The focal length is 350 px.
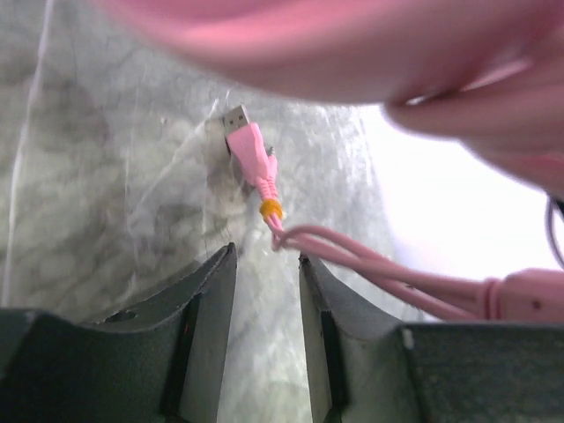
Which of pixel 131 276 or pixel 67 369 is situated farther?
pixel 131 276

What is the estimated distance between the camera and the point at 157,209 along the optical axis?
5.31 inches

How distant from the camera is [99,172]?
0.116m

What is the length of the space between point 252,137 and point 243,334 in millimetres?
100

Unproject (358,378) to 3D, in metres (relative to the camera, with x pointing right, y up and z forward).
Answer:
(0.011, -0.024, 0.051)

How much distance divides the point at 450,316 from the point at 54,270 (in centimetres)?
11.3

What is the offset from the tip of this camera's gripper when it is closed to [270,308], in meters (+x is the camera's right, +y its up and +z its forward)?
(0.000, -0.035, 0.042)

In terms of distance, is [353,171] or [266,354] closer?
[266,354]

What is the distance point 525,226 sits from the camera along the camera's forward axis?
49.1 cm

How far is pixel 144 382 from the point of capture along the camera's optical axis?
0.058 meters

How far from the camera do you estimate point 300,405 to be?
0.651ft

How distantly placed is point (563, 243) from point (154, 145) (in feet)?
1.849

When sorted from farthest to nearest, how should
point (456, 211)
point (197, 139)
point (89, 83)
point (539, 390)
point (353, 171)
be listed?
point (456, 211)
point (353, 171)
point (197, 139)
point (89, 83)
point (539, 390)

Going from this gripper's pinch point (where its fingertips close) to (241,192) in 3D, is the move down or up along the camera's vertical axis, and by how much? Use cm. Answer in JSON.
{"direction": "up", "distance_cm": 2.9}

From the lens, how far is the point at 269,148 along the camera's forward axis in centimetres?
22.5

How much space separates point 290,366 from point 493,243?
448 millimetres

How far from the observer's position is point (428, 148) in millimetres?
525

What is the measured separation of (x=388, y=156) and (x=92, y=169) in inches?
19.83

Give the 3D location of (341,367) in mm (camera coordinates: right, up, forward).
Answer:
(9, -22, 49)

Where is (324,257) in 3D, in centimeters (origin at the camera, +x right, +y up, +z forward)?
(1.6, -1.6, 12.9)

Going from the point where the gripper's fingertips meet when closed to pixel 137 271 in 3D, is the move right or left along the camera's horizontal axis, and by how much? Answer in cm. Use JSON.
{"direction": "left", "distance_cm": 4.5}

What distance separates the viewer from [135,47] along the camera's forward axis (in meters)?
0.141

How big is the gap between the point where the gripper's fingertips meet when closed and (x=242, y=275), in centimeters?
3.2

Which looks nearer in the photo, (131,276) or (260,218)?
(131,276)

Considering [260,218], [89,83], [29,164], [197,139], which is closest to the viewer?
[29,164]

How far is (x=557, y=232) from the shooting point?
0.479m

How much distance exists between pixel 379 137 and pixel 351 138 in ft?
0.541
